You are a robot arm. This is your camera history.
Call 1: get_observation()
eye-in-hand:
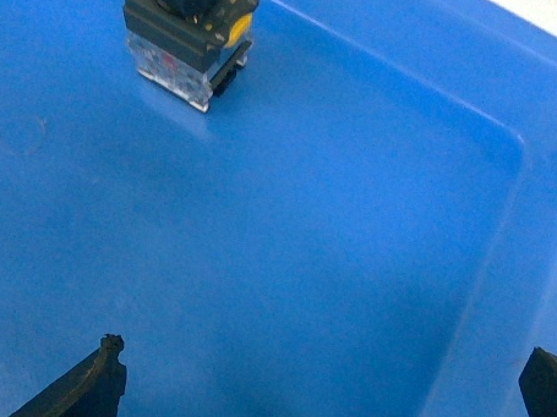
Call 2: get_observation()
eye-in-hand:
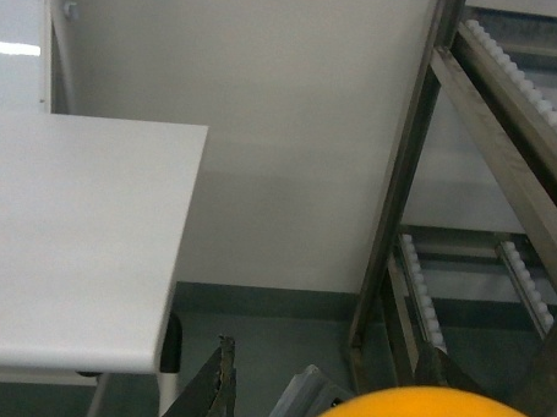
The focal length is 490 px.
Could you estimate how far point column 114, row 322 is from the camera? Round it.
42 centimeters
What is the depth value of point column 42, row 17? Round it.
78 centimeters
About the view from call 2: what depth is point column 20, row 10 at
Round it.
78 centimeters
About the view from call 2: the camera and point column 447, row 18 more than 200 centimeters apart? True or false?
False
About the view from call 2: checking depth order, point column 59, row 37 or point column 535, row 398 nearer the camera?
Point column 535, row 398
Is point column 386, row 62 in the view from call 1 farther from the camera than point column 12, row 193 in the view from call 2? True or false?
False
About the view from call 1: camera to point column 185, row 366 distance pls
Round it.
15 centimeters
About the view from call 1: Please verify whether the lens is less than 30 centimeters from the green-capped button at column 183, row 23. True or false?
True
